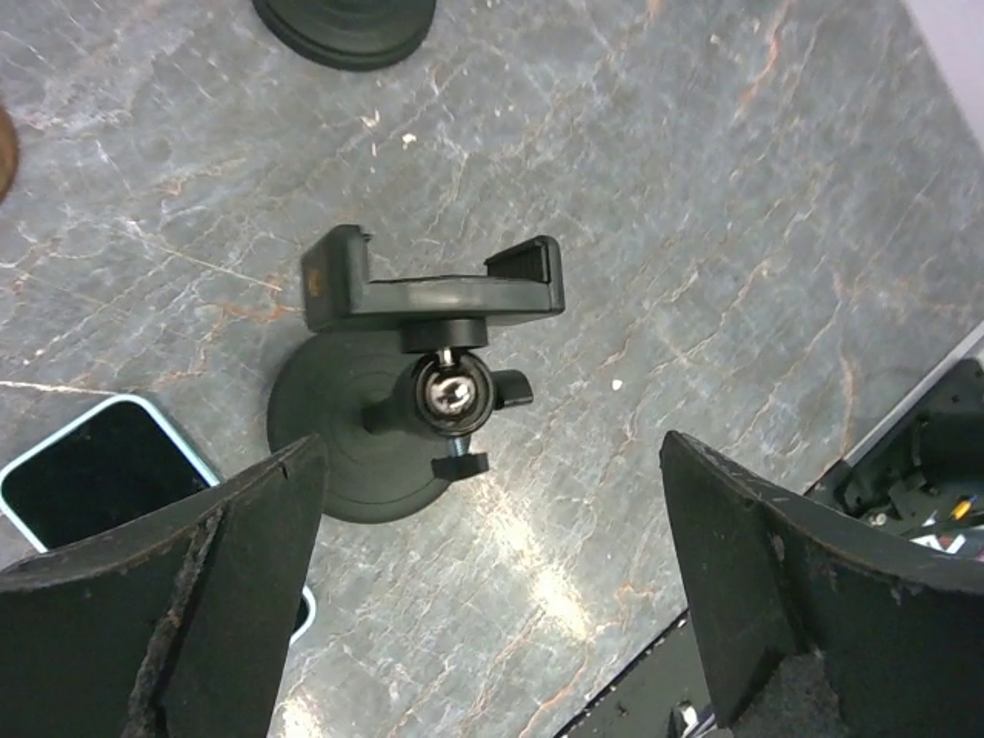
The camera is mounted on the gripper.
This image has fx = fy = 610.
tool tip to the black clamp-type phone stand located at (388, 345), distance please 194 mm
